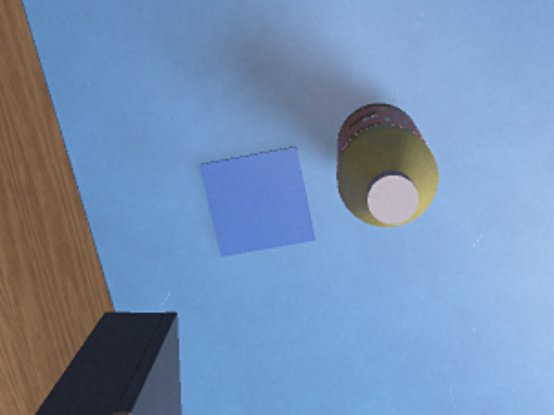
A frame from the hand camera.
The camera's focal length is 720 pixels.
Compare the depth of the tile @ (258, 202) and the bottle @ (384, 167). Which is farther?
the tile
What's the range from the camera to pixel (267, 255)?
62 cm
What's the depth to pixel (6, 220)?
161 cm
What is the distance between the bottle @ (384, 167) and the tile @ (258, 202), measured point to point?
18 cm
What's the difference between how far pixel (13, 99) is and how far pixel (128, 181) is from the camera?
92 cm
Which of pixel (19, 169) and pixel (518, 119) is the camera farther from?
pixel (19, 169)
